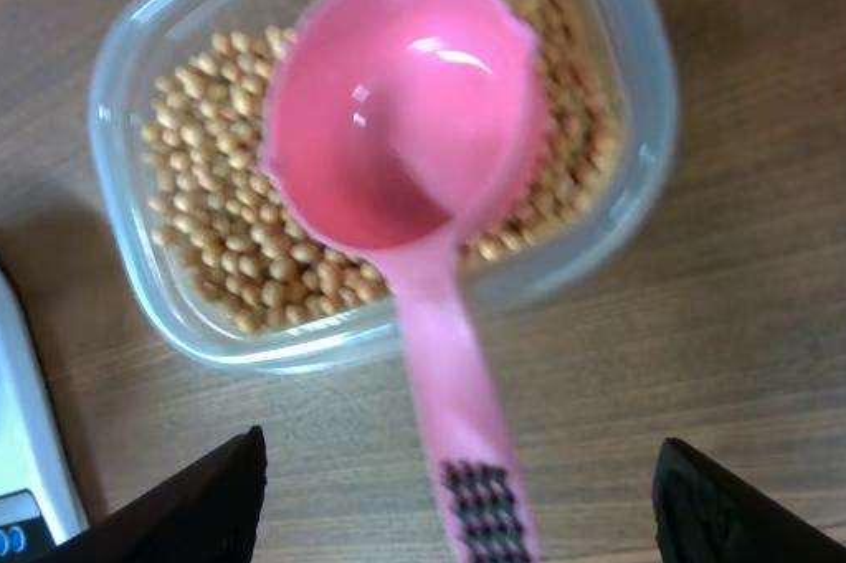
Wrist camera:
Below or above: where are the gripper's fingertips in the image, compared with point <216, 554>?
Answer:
Above.
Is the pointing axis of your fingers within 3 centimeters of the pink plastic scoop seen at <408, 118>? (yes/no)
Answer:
No.
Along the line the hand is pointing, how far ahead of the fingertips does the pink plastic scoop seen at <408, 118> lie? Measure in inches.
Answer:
3.7 inches.
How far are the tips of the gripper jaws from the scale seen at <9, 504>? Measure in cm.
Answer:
30.4 centimeters.
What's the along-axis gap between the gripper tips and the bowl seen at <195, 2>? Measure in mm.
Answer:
101 millimeters.
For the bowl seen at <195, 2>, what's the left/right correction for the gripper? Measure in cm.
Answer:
Left: 7.8 centimeters.
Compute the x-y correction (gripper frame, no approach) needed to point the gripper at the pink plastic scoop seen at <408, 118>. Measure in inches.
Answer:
Left: 0.6 inches; up: 1.8 inches.
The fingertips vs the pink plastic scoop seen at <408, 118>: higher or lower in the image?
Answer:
Lower.
